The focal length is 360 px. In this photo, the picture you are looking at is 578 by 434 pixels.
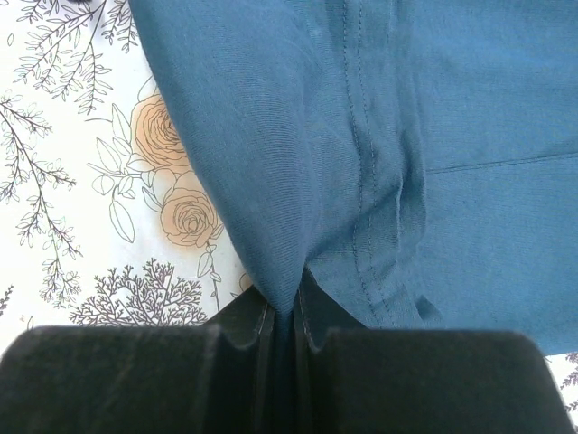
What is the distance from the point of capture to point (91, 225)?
160mm

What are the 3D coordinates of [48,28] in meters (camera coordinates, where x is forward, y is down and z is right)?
(0.161, -0.088, -0.111)

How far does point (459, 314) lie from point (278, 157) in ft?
0.388

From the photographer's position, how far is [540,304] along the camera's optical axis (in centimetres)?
16.9

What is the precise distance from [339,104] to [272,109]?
5.3 cm

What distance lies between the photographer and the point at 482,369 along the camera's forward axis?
1.24 inches

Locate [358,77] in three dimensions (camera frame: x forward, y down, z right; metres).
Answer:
(0.161, -0.065, 0.032)

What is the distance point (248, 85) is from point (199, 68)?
1.6 cm

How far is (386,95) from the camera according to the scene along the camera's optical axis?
0.162 m

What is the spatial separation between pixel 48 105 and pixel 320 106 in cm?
12.4

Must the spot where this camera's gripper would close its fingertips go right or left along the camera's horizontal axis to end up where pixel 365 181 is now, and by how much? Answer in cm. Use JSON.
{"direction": "right", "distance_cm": 3.5}

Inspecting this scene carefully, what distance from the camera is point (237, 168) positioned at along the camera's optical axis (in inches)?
4.39

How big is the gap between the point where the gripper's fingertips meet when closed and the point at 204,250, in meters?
0.041

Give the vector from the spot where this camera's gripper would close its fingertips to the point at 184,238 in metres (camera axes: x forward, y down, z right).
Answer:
(0.015, -0.011, -0.047)

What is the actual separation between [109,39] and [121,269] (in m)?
0.107

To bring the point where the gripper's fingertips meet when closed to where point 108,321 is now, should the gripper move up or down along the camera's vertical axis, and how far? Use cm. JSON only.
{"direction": "down", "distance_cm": 2.6}

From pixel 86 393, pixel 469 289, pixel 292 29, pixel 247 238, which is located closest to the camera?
pixel 86 393

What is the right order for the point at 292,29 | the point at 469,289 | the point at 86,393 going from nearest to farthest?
the point at 86,393 < the point at 292,29 < the point at 469,289

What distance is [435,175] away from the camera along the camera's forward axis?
0.164 meters

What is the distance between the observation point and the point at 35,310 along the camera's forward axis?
6.18 inches

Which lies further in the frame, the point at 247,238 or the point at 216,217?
the point at 216,217

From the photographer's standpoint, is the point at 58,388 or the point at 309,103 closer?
the point at 58,388

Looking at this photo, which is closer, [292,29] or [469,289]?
[292,29]

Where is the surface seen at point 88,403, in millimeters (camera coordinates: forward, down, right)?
(30, 16, -17)

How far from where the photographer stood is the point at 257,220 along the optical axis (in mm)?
110

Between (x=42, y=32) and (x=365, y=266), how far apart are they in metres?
0.181

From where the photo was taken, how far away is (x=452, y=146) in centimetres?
16.7
